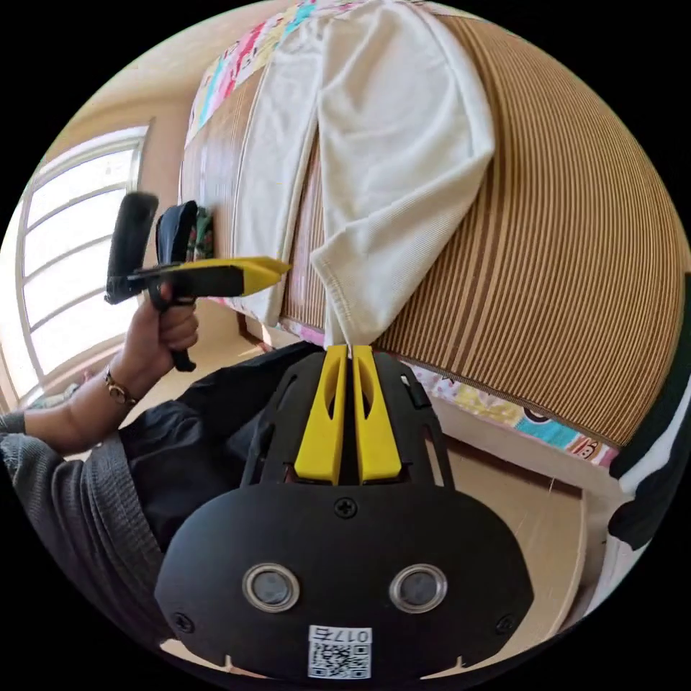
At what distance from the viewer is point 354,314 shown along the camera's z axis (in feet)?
0.792

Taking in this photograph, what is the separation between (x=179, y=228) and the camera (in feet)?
1.451

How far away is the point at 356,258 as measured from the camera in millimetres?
209

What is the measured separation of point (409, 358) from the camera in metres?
0.249

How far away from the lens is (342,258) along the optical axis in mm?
216

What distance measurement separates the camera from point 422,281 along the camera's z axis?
0.668 feet

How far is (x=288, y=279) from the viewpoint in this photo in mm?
332

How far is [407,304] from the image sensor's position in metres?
0.224

